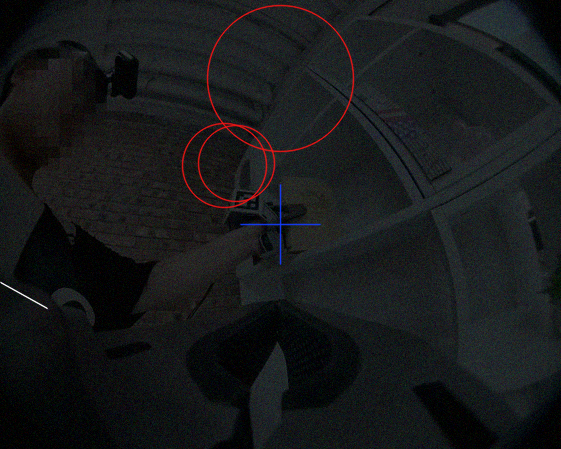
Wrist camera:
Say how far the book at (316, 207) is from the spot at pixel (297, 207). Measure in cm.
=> I get 7.1 centimeters.
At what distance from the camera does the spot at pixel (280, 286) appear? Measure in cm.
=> Somewhere near 73.5 centimeters.
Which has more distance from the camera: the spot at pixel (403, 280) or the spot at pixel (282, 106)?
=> It's the spot at pixel (282, 106).
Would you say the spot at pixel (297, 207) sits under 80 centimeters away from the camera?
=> yep
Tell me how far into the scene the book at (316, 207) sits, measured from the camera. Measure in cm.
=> 39.6 centimeters or so.
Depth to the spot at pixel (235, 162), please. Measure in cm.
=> Maybe 111.1 centimeters.
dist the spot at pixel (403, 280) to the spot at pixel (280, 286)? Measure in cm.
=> Straight line: 57.0 centimeters.
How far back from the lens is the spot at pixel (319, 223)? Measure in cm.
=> That's 38.2 centimeters.
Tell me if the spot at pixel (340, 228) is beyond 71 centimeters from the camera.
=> nope
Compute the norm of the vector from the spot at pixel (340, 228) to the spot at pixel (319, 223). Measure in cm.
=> Straight line: 7.3 centimeters.
